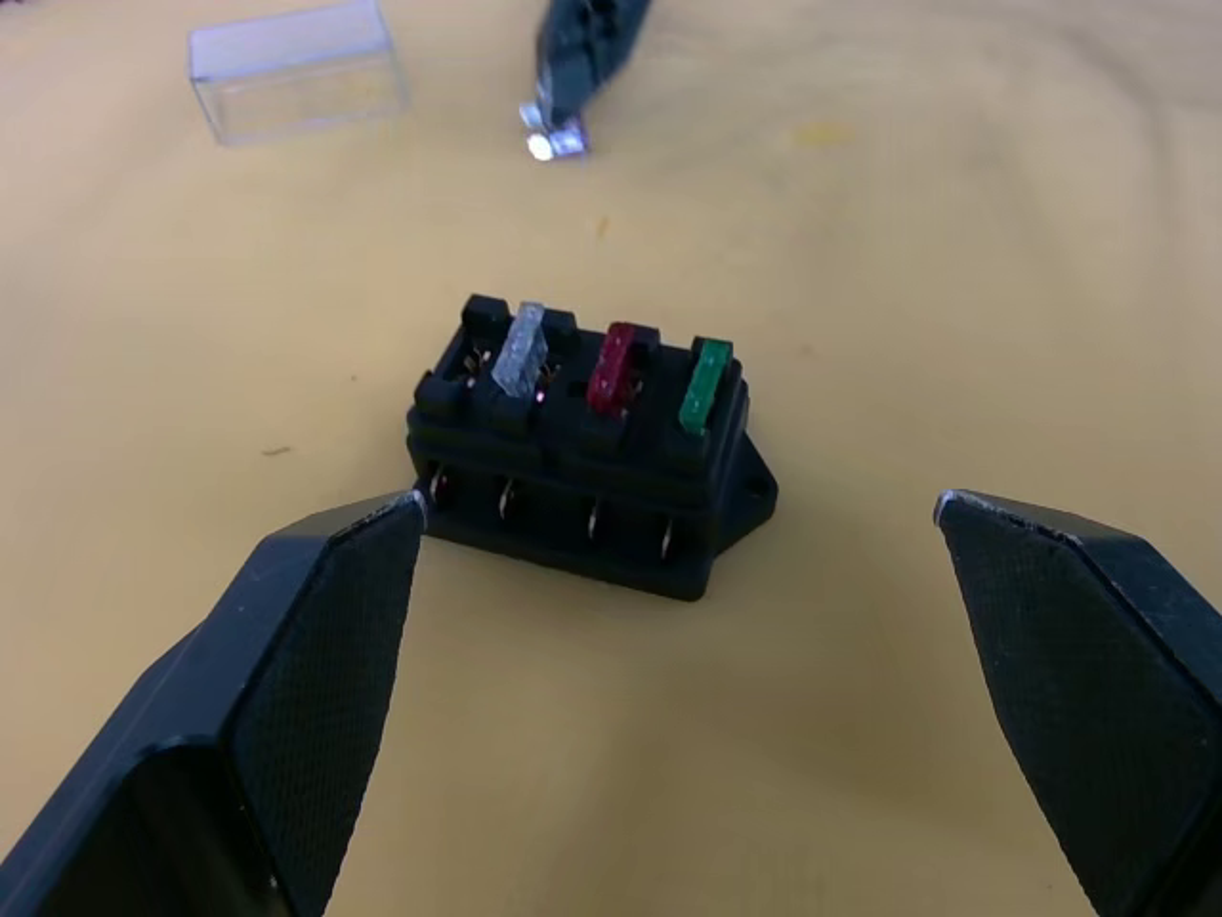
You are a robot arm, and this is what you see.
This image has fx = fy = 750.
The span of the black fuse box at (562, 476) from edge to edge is 5cm.
